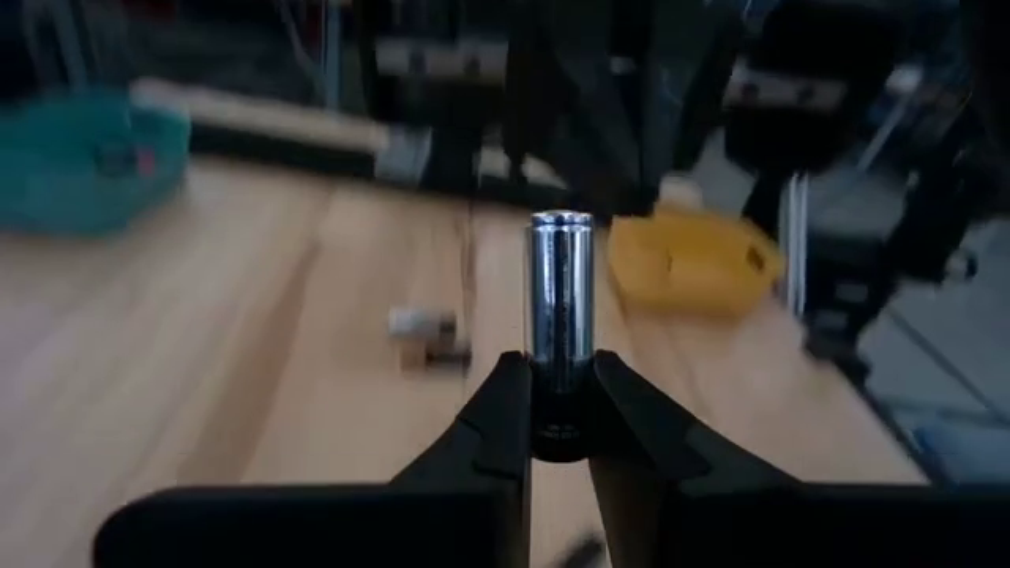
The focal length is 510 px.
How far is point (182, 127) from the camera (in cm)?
46.3
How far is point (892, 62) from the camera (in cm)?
16.9
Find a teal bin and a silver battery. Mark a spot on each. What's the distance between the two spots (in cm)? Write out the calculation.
Teal bin: at (92, 149), depth ≈ 46.0 cm
Silver battery: at (559, 239), depth ≈ 9.6 cm
Difference in the image plane ≈ 40.6 cm
Depth difference = 46.0 - 9.6 = 36.4 cm
Straight-line distance = √(difference in the image plane² + depth difference²) = √(40.6² + 36.4²) = 54.5 cm
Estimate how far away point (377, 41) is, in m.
0.177
